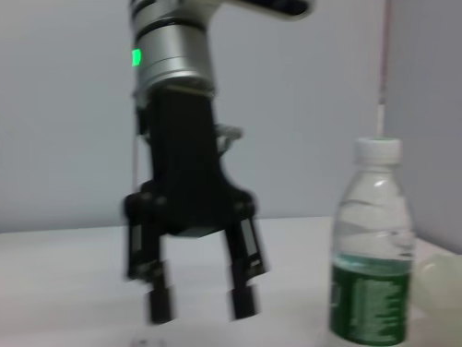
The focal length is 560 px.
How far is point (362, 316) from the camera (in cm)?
40.7
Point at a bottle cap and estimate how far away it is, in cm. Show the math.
Position in the image: (373, 150)
Edges: (378, 137), (378, 164)
Size in the image = 164 - 137 = 27 px
Actual size ~ 2.0 cm
Depth = focal length * actual size / size in the image = 560 * 2.0 / 27 = 41.5 cm
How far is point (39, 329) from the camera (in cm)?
49.8
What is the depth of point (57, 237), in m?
0.778
